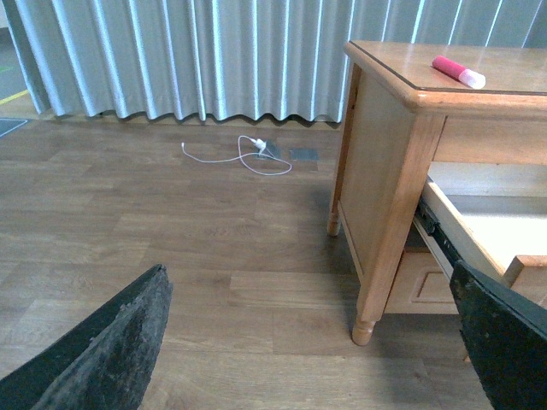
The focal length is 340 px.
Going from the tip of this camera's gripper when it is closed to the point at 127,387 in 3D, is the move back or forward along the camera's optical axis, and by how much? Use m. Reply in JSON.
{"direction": "back", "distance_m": 0.021}

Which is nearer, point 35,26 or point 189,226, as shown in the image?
point 189,226

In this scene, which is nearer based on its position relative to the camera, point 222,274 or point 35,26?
point 222,274

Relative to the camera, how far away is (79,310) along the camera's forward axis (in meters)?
0.74

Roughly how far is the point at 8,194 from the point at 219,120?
940mm

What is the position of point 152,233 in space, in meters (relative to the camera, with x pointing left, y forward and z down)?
(0.346, 0.977, 0.069)

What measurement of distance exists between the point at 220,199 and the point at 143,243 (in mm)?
301

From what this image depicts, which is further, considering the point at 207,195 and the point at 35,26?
the point at 35,26

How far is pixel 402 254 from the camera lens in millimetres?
530

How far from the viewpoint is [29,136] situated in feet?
5.04

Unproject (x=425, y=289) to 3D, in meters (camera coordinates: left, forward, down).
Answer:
(-0.259, 0.577, 0.137)

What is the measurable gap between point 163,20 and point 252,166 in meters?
0.74

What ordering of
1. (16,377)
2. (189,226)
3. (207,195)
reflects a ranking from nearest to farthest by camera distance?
(16,377), (189,226), (207,195)

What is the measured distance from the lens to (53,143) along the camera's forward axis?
4.856 ft

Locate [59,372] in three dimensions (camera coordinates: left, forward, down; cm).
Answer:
(3.9, 6.1, 3.0)

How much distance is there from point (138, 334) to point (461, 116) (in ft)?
1.41

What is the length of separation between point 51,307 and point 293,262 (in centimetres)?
57.0

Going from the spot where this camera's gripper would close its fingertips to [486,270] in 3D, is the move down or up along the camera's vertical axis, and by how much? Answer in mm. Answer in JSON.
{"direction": "down", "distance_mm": 39}

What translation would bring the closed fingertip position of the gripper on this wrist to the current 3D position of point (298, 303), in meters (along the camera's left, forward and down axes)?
(-0.049, 0.677, 0.194)

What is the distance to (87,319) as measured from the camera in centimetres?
7.3

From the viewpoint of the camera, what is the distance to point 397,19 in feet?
4.74

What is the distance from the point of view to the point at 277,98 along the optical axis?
65.94 inches

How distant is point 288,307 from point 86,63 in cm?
148.4

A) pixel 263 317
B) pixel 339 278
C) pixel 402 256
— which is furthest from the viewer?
pixel 339 278

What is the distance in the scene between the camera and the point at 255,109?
1.68m

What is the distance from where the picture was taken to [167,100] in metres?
1.65

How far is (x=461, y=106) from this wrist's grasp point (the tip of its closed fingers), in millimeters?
376
